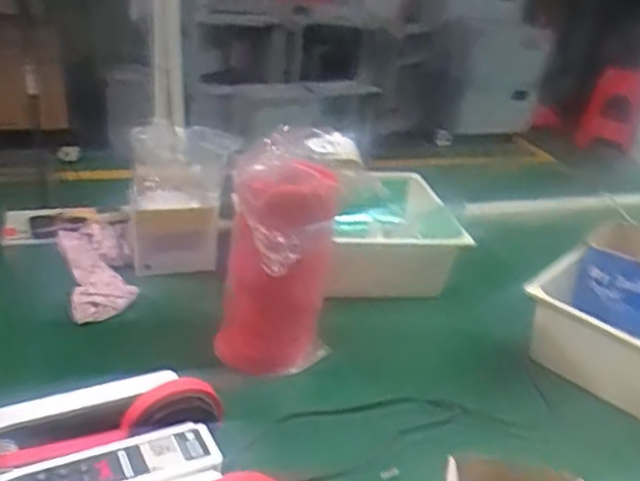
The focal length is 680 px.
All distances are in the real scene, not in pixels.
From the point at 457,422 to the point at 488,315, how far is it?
0.312m

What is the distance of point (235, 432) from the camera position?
0.796m

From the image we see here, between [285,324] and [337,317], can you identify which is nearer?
[285,324]

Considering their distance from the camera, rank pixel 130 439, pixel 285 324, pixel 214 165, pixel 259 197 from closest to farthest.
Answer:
pixel 130 439 → pixel 259 197 → pixel 285 324 → pixel 214 165

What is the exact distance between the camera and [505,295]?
1124 millimetres

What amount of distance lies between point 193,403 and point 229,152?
62.5 cm

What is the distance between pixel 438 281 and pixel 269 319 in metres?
0.364

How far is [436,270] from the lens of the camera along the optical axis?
1.111 meters

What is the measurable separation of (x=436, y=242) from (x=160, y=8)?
0.552m

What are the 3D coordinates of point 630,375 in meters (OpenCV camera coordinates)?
(0.441, 0.191, 0.962)

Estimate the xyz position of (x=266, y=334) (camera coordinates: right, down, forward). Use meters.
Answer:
(-0.069, 0.122, 0.882)

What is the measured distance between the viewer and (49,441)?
582mm

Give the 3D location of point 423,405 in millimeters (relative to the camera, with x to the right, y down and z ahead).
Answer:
(132, 210, 860)

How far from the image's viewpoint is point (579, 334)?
96.9 centimetres

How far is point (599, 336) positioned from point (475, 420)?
25.9 cm

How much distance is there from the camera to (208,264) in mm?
1108

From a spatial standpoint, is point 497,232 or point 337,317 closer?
point 337,317

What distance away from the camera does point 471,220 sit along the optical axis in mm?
1245

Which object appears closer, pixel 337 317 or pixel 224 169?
pixel 337 317

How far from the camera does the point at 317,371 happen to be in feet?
3.025

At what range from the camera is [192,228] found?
3.464 ft

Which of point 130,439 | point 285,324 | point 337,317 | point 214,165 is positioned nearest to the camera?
point 130,439

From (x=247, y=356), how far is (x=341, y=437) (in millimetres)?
168
